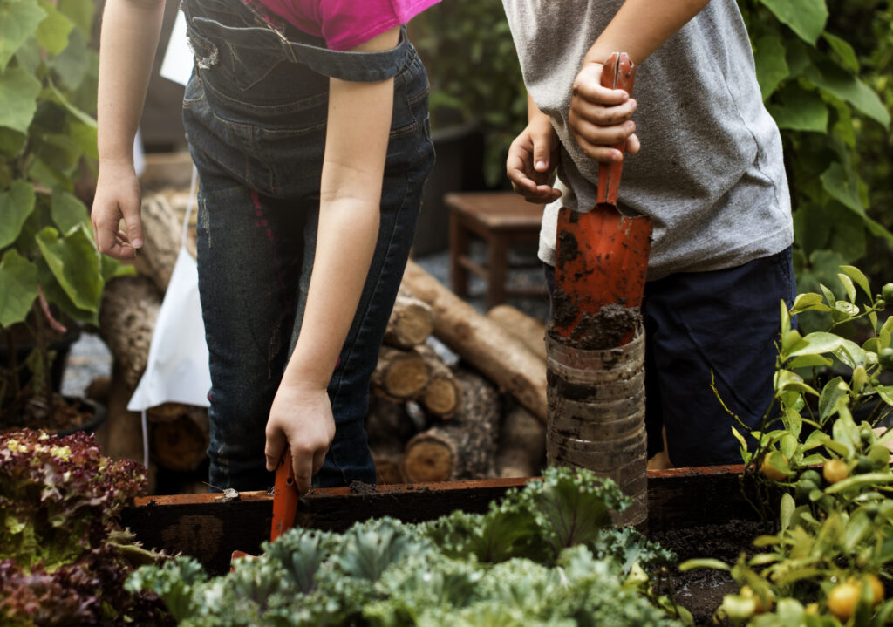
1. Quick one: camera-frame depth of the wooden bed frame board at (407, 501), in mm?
1236 millimeters
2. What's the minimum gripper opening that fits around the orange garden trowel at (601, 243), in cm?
8.1 centimeters
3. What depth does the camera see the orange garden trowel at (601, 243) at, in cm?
114.3 centimeters
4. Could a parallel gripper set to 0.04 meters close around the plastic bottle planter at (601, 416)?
no
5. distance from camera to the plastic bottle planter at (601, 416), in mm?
1119 millimeters
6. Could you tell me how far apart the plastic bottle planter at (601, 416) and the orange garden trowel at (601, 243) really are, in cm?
15.2 centimeters
